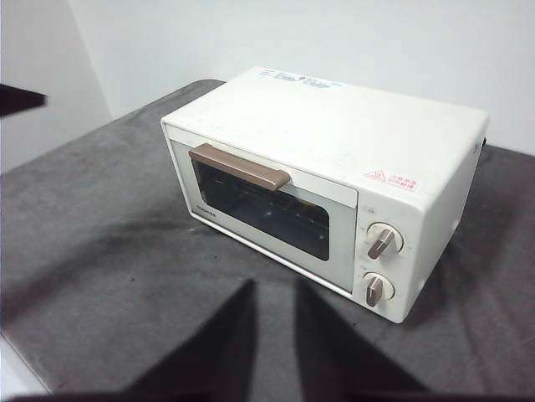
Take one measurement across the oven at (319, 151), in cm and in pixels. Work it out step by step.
Physical span ≈ 26.9 cm
Edge pixels: (266, 255), (354, 86)
Apparent span = sqrt((354 - 266)^2 + (255 - 86)^2) = 191 px
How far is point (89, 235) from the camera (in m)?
0.641
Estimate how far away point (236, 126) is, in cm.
47.0
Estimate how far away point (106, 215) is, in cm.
67.8
